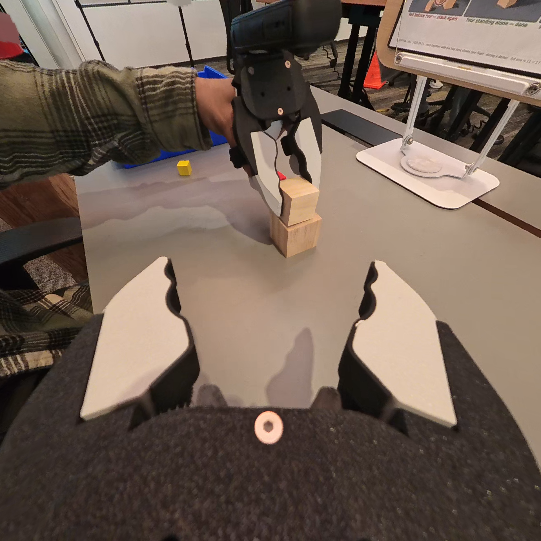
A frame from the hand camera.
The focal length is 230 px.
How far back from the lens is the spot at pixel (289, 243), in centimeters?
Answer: About 30 cm.
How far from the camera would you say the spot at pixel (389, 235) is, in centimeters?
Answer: About 34 cm.
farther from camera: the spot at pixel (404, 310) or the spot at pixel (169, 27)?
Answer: The spot at pixel (169, 27).
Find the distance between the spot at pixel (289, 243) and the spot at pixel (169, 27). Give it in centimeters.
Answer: About 520 cm.
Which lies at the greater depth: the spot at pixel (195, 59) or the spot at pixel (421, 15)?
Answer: The spot at pixel (195, 59).
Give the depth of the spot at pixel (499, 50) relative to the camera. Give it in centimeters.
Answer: About 28 cm.
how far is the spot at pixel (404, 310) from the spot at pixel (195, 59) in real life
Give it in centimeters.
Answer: About 545 cm.
